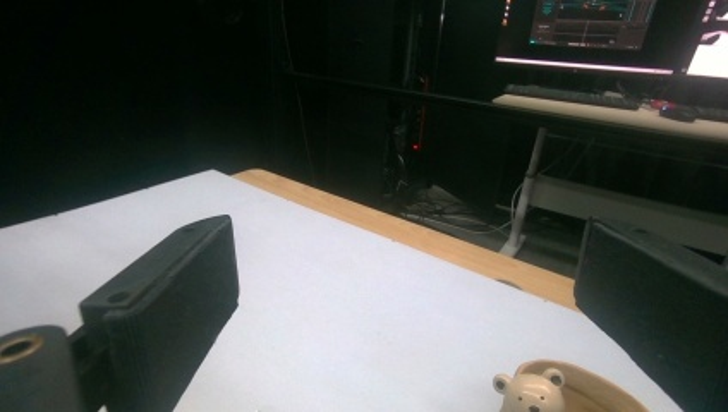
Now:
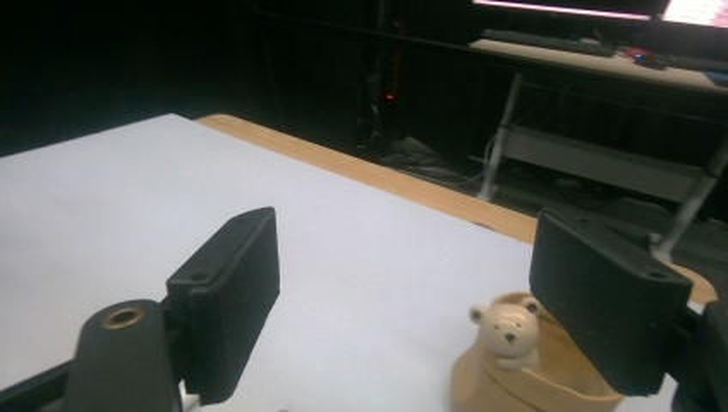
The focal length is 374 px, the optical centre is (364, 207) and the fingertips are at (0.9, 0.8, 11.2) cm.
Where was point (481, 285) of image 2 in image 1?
[507, 348]
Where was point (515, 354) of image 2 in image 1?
out of view
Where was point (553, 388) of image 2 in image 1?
out of view
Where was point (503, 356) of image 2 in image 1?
out of view
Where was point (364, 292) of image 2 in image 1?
[388, 351]
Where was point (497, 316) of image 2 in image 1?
[520, 386]
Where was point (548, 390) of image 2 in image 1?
out of view
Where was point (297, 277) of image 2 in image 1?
[322, 332]
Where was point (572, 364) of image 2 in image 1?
out of view
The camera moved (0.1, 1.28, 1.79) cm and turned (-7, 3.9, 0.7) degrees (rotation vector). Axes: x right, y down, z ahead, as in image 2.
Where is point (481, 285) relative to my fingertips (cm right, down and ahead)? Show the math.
Match in image 1: (507, 348)
Lens distortion: small
Without the rotation = (507, 348) rotated by (7, -3.9, -0.7) degrees = (475, 294)
Disparity in y = 294 - 285 = 9 px, too small to triangulate
Depth ≈ 35.1 cm
Right of the camera = (x - centre x) × depth / focal length = (481 - 364) × 35.1 / 374 = 11.0 cm
Down from the camera = (y - centre y) × depth / focal length = (285 - 207) × 35.1 / 374 = 7.3 cm
Offset = (right, down, depth) - fingertips = (11.0, 7.3, 35.1) - (0.9, 0.8, 11.2) = (10.1, 6.5, 23.9) cm
Between the fingers? no
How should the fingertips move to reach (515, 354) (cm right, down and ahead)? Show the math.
Match in image 1: out of view, so can't triangulate
Depth ≈ 18.5 cm
Right of the camera ≈ 7.6 cm
Down from the camera ≈ 7.4 cm
Offset = (right, down, depth) - fingertips = (7.6, 7.4, 18.5) - (0.9, 0.8, 11.2) = (6.7, 6.6, 7.3) cm
Between the fingers? no
